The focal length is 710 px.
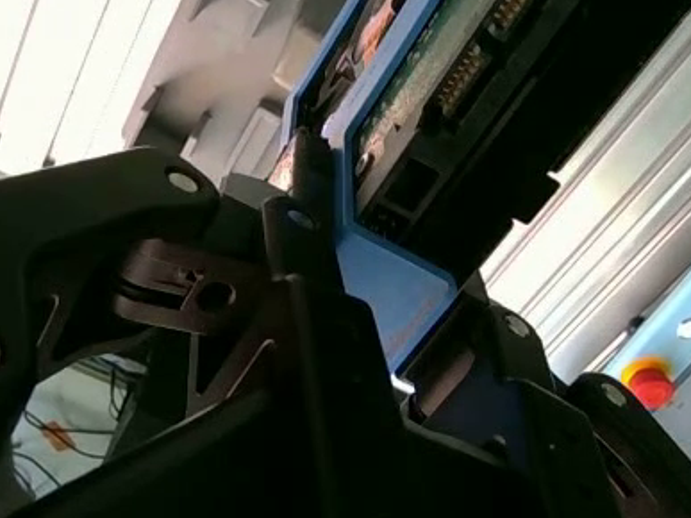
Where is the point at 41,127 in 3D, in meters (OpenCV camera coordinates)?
(-0.205, -0.089, 0.469)

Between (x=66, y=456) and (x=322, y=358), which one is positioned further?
(x=66, y=456)

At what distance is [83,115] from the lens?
0.465m

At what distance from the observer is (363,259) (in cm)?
12.6

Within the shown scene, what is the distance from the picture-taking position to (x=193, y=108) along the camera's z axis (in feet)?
1.482

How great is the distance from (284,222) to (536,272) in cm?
43.5

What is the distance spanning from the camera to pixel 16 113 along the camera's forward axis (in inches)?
18.27

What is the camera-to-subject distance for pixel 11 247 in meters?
0.081

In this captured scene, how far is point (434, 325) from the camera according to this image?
135 mm

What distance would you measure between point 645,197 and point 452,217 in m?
0.407

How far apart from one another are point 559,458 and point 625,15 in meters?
0.068

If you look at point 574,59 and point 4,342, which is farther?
point 574,59

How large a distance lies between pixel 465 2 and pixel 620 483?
8.4cm

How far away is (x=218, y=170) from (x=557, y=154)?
373mm

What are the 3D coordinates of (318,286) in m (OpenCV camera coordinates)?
(-0.004, 0.004, 0.097)

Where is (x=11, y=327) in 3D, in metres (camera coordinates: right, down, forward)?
(-0.034, 0.007, 0.071)

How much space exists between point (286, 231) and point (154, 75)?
366 millimetres

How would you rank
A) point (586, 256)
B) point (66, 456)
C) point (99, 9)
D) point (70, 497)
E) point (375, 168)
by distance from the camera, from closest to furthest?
point (70, 497) → point (375, 168) → point (99, 9) → point (586, 256) → point (66, 456)

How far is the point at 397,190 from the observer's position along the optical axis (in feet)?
0.417

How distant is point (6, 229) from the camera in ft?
0.272

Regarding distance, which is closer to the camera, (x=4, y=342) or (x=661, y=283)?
(x=4, y=342)

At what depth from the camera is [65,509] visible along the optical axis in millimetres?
61

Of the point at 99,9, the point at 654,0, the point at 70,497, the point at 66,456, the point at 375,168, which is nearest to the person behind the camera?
the point at 70,497
